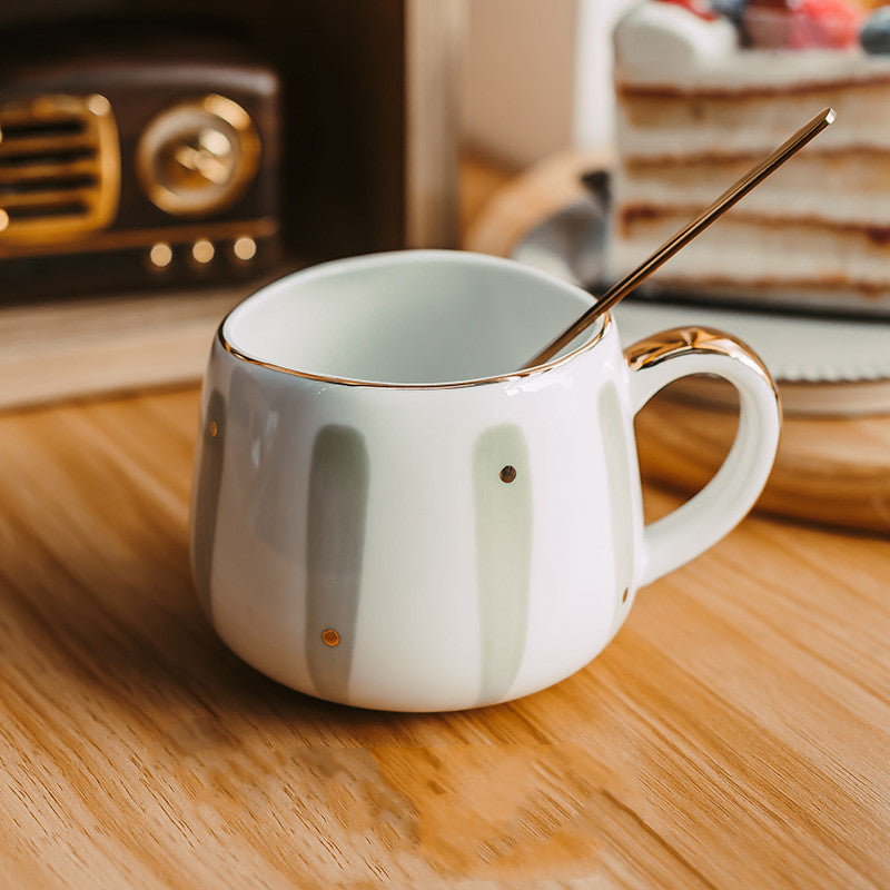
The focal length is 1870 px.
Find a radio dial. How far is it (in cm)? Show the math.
Position in the image: (198, 156)
Opposite edges: (148, 196), (248, 116)
Apparent size = sqrt((248 - 148)^2 + (196 - 116)^2) = 128 px
Real size ≈ 3.7 cm
Distance = focal length * real size / apparent size = 1870 * 3.7 / 128 = 54.1 cm
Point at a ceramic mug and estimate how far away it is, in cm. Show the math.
Position in the image: (441, 477)
Opposite edges: (191, 513), (779, 424)
Apparent size = sqrt((779 - 191)^2 + (513 - 424)^2) = 595 px
Real size ≈ 11.7 cm
Distance = focal length * real size / apparent size = 1870 * 11.7 / 595 = 36.8 cm
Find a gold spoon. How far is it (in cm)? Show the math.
Position in the image: (686, 235)
Opposite edges: (520, 368), (833, 110)
Apparent size = sqrt((833 - 520)^2 + (368 - 110)^2) = 406 px
Real size ≈ 8.1 cm
Distance = focal length * real size / apparent size = 1870 * 8.1 / 406 = 37.3 cm
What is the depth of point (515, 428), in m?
0.358
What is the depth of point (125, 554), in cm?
45.0
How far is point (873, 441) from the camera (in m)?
0.454
